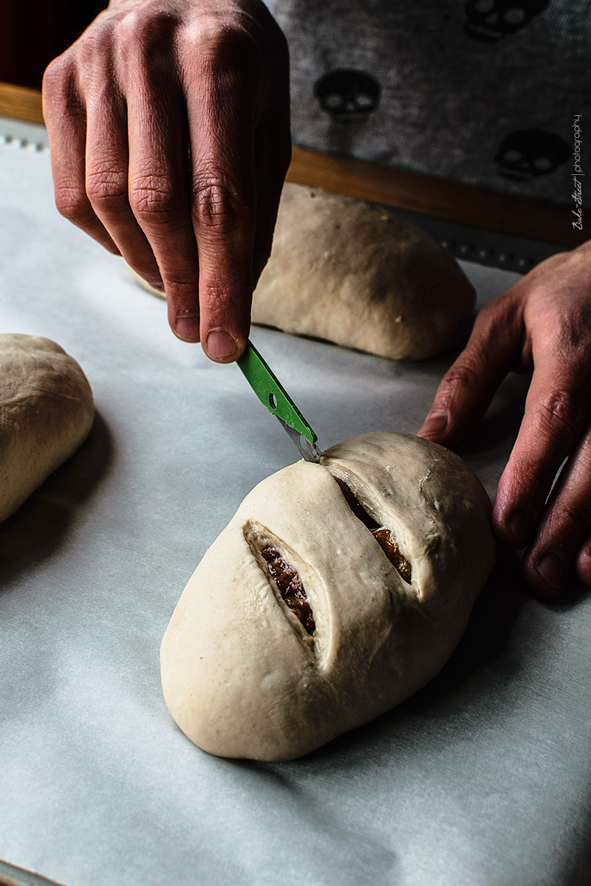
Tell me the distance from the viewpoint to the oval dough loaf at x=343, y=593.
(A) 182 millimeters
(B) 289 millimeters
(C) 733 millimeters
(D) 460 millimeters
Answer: (B)
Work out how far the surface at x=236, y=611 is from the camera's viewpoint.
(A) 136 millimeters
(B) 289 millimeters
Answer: (B)
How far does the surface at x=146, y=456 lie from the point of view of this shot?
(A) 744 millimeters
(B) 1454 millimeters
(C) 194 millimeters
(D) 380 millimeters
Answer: (D)
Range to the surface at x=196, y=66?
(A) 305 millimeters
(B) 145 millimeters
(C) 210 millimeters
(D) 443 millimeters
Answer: (A)
